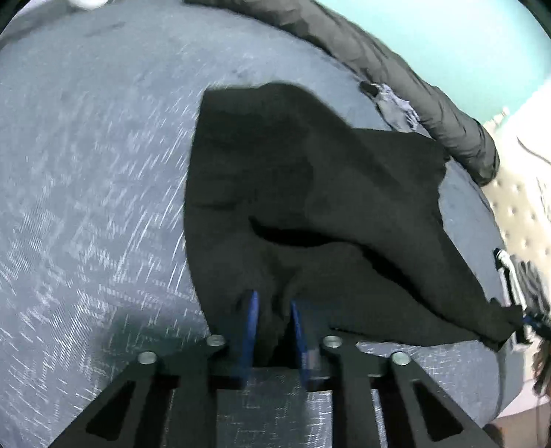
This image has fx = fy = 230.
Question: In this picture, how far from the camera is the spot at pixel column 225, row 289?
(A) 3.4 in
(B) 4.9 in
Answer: B

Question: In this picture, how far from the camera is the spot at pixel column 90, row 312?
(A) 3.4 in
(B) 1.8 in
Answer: A

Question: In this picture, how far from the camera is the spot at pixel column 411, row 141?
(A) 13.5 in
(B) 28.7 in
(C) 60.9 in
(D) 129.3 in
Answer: A

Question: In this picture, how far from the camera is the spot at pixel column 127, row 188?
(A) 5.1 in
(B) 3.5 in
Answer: A

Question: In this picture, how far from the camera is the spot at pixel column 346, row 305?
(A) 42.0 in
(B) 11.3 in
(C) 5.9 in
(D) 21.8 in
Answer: C

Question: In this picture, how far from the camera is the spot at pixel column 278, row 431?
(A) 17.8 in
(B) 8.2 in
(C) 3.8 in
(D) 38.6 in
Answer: C

